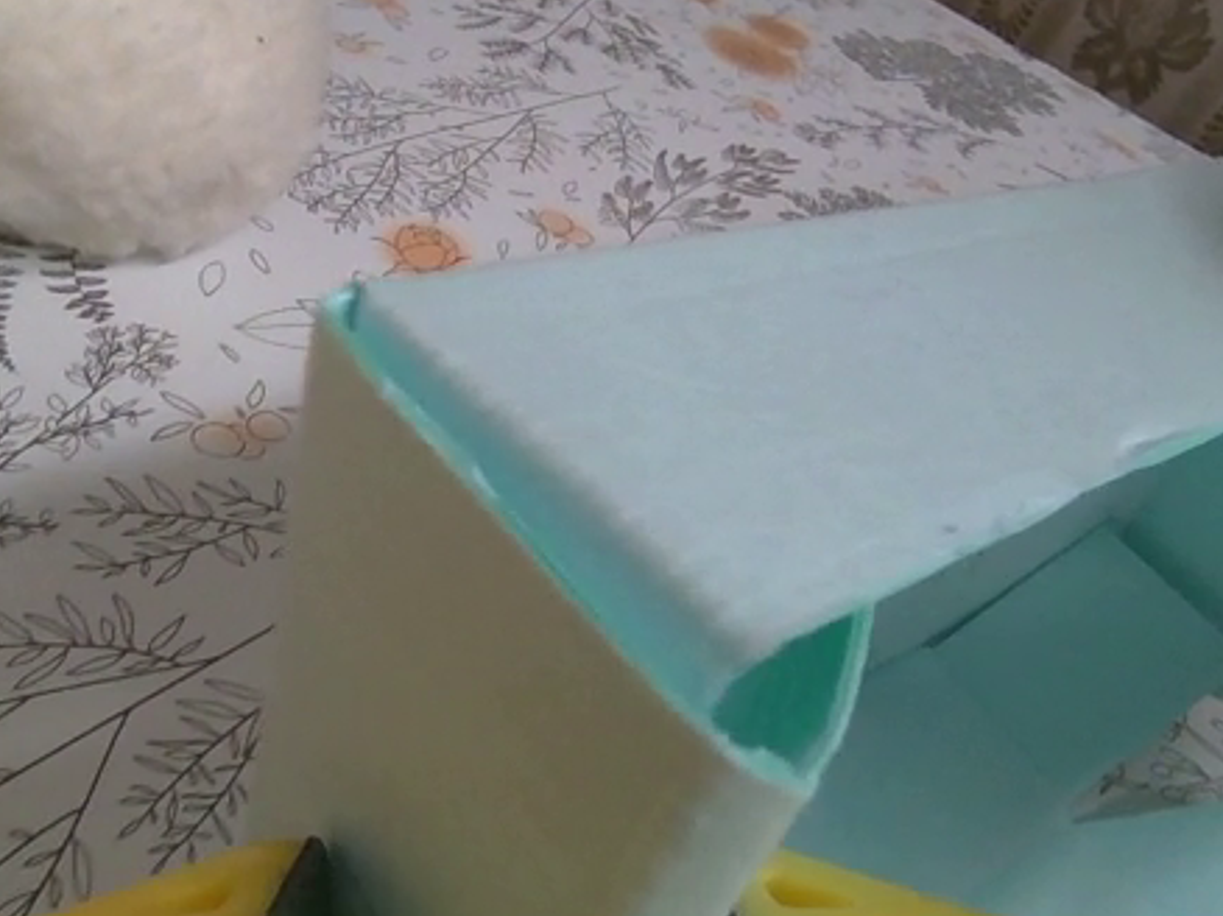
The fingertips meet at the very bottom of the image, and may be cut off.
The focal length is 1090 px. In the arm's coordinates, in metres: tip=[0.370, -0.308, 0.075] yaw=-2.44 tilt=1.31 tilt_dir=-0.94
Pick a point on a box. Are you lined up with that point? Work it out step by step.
Box: pixel (827, 537)
Spot straight below the gripper: (502, 888)
Offset right in the picture ≈ 0.005 m
Offset up in the picture ≈ -0.005 m, ignoring height (the point only appears above the landing spot because of the viewpoint)
Picture right, in the arm's axes = (cos(yaw), sin(yaw)) = (cos(-2.44), sin(-2.44)) = (-0.764, -0.645)
Picture up, in the arm's axes = (-sin(yaw), cos(yaw)) = (0.645, -0.764)
Move = offset right × picture right + offset up × picture up = 0.005 × (-0.764, -0.645) + (-0.005) × (0.645, -0.764) = (-0.007, 0.001) m
New position = tip + move = (0.370, -0.308) + (-0.007, 0.001) = (0.363, -0.307) m
Distance to move = √((-0.007)² + 0.001²) = 0.007 m
Lined up (within 0.02 m)? 0.007 < 0.02, so yes
